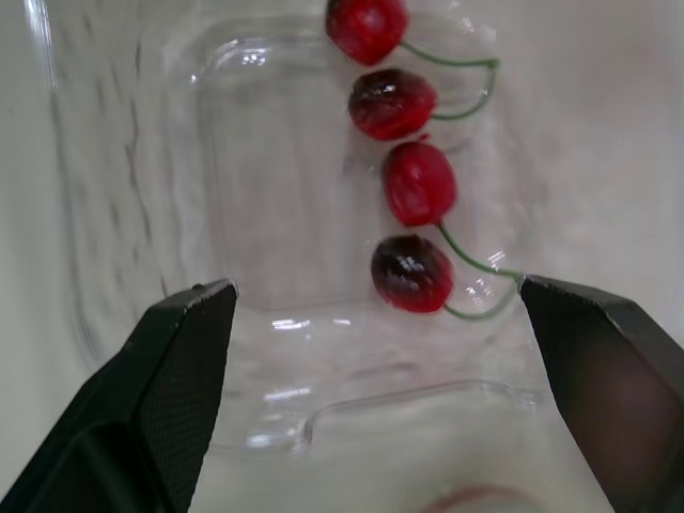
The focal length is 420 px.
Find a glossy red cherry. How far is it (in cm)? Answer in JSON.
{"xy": [392, 102], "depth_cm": 14.2}
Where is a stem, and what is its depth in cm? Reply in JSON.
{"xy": [493, 271], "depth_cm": 17.5}
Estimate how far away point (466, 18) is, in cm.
16.9
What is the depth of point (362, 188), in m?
0.17
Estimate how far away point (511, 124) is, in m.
0.17
